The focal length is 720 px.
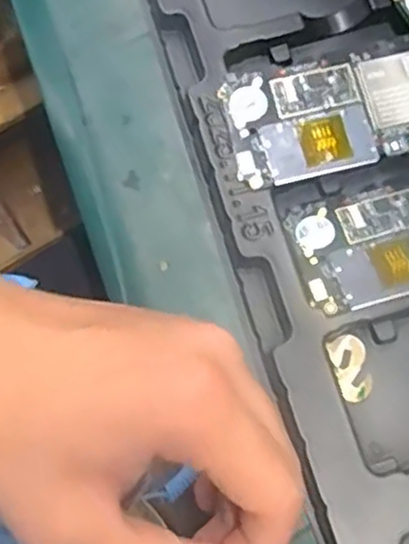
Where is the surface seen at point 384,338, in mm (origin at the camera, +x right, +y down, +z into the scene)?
(91, 34, 363)

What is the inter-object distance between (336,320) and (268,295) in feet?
0.120

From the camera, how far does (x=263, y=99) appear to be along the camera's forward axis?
0.382 metres

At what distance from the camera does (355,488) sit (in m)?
0.333

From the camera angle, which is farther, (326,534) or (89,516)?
(326,534)

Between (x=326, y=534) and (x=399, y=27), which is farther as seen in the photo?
(x=399, y=27)

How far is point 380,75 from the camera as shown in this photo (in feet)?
1.248

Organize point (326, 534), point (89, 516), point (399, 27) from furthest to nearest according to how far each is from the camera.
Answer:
point (399, 27), point (326, 534), point (89, 516)

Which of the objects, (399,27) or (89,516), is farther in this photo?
(399,27)

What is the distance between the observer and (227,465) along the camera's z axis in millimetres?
219

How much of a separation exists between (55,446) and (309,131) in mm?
224

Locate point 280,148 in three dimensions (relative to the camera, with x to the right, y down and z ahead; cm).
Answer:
(4.0, -6.5, 37.1)

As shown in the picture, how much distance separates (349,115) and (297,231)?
6.7cm

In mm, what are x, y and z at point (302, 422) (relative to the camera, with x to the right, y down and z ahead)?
(46, 71, 340)

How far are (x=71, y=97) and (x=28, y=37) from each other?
0.048m

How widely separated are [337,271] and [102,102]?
0.526 feet

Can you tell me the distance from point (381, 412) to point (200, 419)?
6.62 inches

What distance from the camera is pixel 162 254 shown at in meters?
0.385

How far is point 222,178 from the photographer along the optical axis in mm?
374

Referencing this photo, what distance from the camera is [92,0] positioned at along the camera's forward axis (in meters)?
0.413

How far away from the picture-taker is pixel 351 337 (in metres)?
0.367

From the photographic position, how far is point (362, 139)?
14.63 inches

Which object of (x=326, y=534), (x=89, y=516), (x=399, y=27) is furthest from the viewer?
(x=399, y=27)
